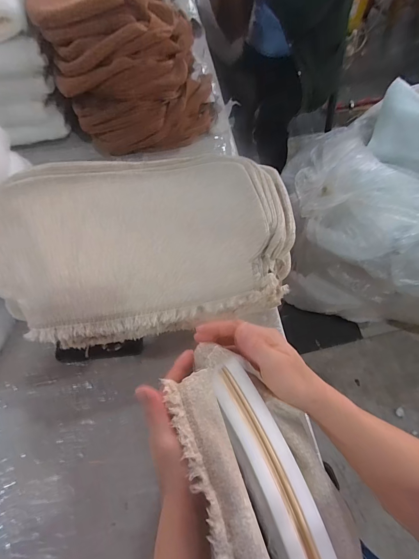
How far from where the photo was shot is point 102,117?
2.647 ft

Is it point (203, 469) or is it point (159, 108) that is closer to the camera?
point (203, 469)

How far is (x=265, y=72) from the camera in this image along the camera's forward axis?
4.709 feet

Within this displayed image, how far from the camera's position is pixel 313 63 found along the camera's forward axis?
4.337ft

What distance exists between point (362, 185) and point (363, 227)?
13.5cm

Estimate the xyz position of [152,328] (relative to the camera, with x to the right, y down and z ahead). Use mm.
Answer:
(-94, 87, 537)

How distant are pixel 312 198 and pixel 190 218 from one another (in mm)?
637

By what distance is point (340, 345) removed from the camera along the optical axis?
1318 mm

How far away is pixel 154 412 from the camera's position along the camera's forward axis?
313 mm

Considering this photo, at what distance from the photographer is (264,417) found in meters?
0.34

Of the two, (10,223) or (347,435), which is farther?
(10,223)

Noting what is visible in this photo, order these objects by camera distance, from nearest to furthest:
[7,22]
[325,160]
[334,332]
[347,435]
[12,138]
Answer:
[347,435], [7,22], [12,138], [325,160], [334,332]

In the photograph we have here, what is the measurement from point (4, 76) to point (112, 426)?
797mm

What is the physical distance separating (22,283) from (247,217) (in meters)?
0.37

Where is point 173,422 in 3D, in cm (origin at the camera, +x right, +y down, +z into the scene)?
(-3.6, 14.7, 31.0)

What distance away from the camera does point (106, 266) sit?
20.88 inches

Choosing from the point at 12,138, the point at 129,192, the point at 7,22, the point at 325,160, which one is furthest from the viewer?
the point at 325,160

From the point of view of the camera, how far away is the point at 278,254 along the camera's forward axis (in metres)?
0.52

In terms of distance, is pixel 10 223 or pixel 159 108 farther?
pixel 159 108

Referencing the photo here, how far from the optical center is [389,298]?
103.8 cm

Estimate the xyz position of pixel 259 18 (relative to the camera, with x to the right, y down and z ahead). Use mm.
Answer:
(202, -995, 1298)

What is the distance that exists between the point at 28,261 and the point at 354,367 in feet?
4.11

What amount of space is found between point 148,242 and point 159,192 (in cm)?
10.6
